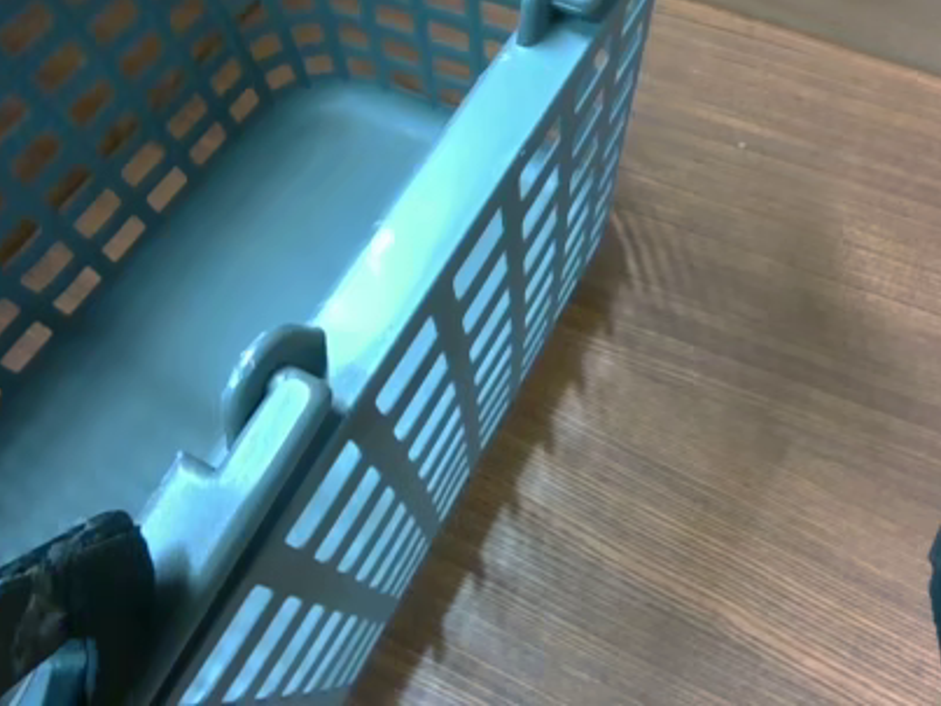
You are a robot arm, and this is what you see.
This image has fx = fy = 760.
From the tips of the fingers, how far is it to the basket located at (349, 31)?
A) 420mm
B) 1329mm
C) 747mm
A
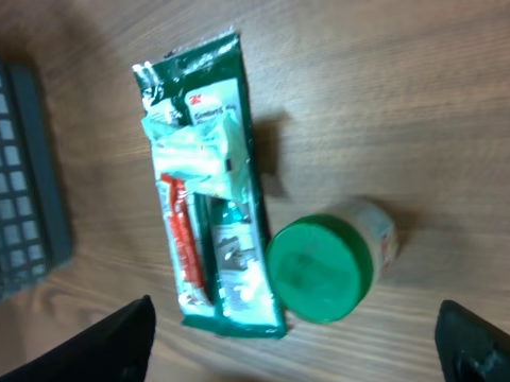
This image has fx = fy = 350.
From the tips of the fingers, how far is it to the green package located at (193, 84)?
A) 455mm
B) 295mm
B
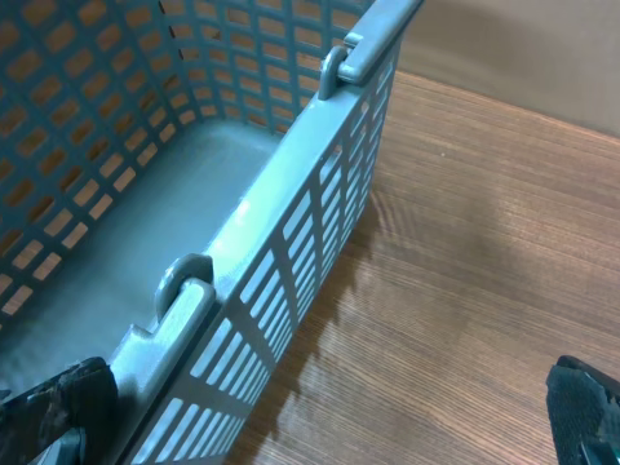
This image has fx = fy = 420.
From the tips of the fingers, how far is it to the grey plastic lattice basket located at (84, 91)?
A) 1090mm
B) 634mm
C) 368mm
C
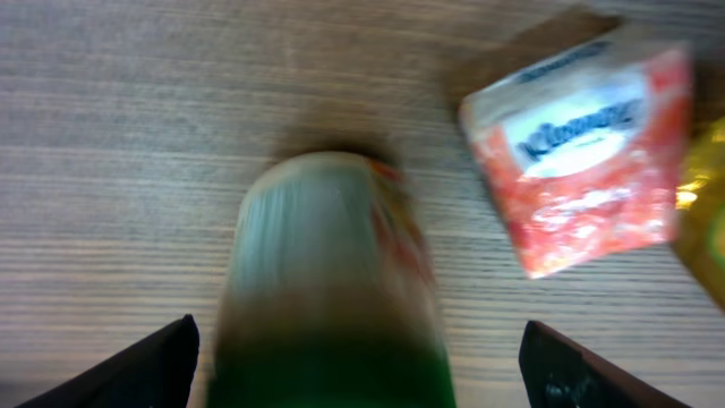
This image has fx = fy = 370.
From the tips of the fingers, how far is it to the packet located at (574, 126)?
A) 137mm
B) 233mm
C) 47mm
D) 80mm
D
